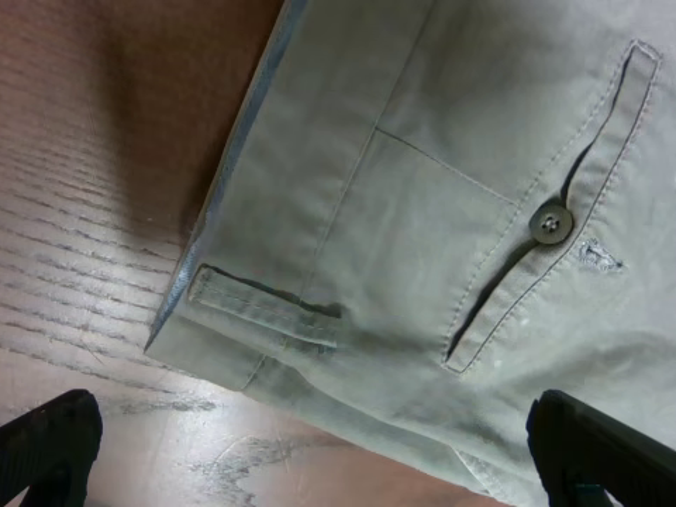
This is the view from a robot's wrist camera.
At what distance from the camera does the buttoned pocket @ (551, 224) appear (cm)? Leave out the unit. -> 17.5
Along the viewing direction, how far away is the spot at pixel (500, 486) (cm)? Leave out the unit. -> 21.1
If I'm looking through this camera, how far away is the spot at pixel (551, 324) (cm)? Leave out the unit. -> 18.8
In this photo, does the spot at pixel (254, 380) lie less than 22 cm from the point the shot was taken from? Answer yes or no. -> yes
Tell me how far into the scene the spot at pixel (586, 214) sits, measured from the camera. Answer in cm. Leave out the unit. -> 16.9
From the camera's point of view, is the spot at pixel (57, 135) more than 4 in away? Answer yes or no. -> yes
